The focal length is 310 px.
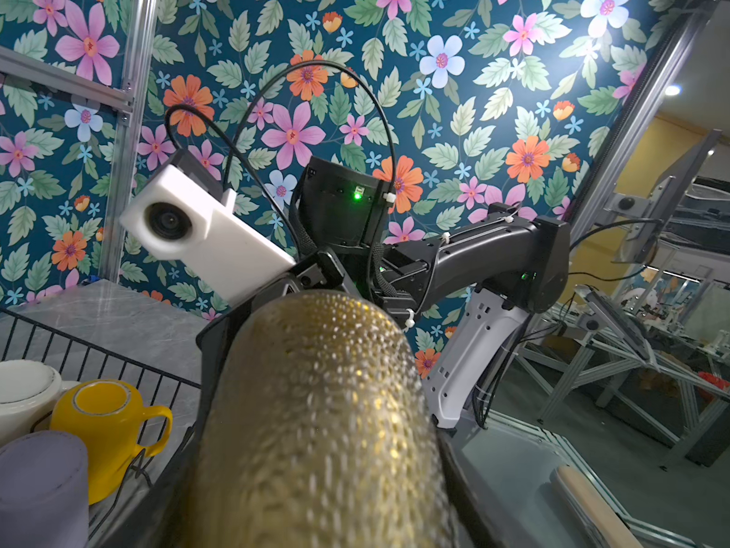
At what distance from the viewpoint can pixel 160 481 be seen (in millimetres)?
67

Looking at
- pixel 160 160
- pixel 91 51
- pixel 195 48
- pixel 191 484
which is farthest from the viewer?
pixel 160 160

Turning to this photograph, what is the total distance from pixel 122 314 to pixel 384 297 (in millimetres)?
639

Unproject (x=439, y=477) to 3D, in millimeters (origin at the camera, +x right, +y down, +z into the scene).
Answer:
(17, 45, 74)

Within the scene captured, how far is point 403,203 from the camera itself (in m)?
0.73

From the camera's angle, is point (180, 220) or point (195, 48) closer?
point (180, 220)

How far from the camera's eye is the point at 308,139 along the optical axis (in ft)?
2.24

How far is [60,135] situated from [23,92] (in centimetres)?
8.9

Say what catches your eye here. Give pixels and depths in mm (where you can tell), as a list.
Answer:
- lilac tumbler (27, 494): 176 mm
- amber glass (316, 417)

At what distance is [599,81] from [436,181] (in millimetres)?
349

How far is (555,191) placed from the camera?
73.8 cm

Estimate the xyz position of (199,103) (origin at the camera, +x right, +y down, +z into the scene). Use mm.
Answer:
(-377, -361, 649)

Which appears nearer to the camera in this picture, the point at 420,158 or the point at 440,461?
the point at 440,461

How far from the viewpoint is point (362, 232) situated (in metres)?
0.25

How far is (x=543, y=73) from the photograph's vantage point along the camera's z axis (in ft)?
2.22

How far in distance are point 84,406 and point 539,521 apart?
74.9 centimetres

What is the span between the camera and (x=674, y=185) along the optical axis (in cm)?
62.2

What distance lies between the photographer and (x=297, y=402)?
0.07 meters
